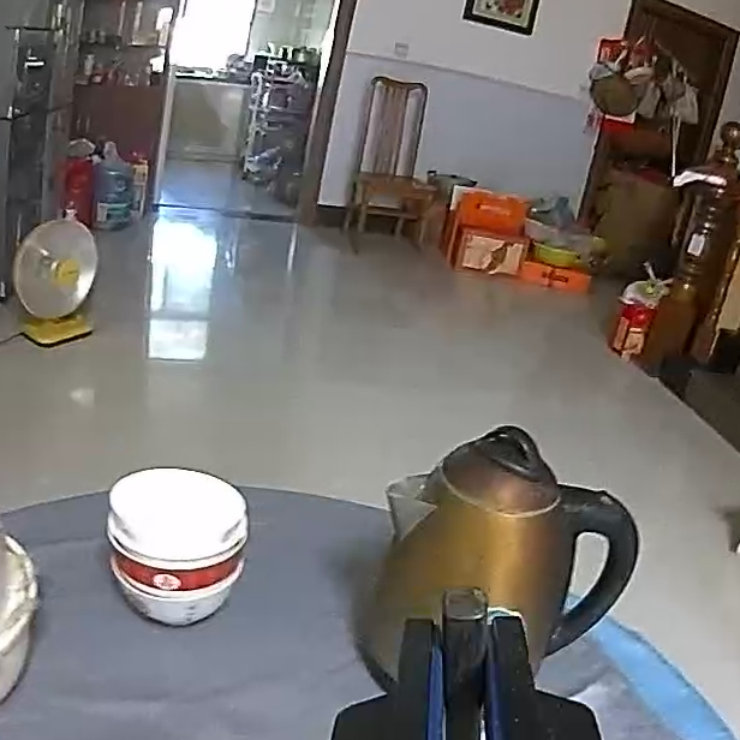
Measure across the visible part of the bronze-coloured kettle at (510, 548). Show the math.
Real size ≈ 24.5 cm
Endpoints: (355, 639), (609, 492)
Apparent size = √((609 - 355)² + (639 - 492)²) = 293 px
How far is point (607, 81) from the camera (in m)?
4.443
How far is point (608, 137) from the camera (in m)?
4.713
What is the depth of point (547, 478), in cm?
54.0
